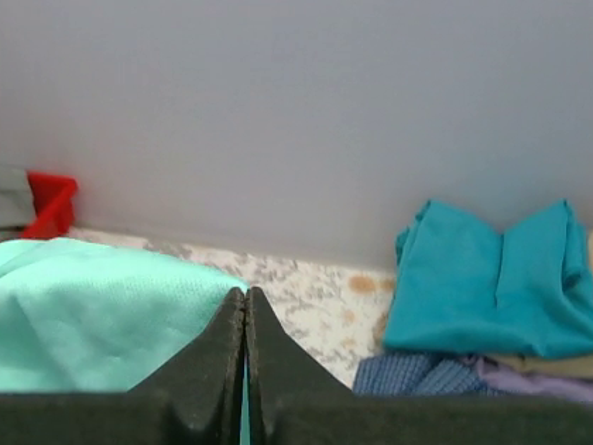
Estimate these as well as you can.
Tell me how far into the scene the point at (415, 243) sits, measured from the camera. In centimetres, please.
The depth of the point at (415, 243) is 73.3 centimeters.
At what distance from the camera does the point at (418, 353) appear? In centimetres, please.
The z-distance from the camera to the point at (418, 353) is 66.5 centimeters.
Work out how far the point at (521, 185) is from the camera's viewpoint. In centimetres, please.
From the lens, the point at (521, 185) is about 73.8 centimeters away.
The point at (418, 353) is how far from the point at (229, 89)? In centimetres, please.
As the crow flies, the point at (229, 89) to the point at (418, 353) is 40.8 centimeters.
Depth of the point at (305, 308) from the viewer? In centimetres, please.
As far as I can tell, the point at (305, 308) is 76.9 centimeters from the camera.
Which one is more in the foreground, the point at (161, 311) or the point at (420, 339)?
Out of the point at (161, 311) and the point at (420, 339), closest to the camera is the point at (161, 311).
What distance separates the point at (229, 89) from the camera? In centimetres, please.
In this image, the depth of the point at (229, 89) is roughly 72.9 centimeters.
